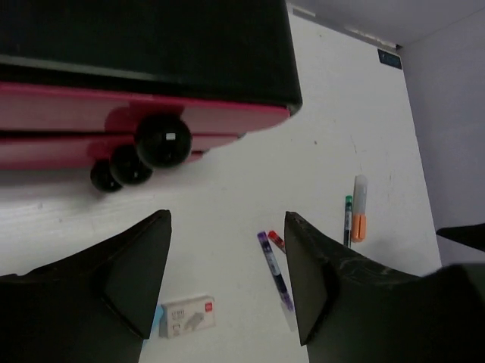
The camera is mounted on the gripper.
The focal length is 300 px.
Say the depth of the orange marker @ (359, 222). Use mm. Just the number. 497
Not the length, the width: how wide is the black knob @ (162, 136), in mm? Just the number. 29
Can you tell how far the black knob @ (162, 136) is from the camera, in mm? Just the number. 151
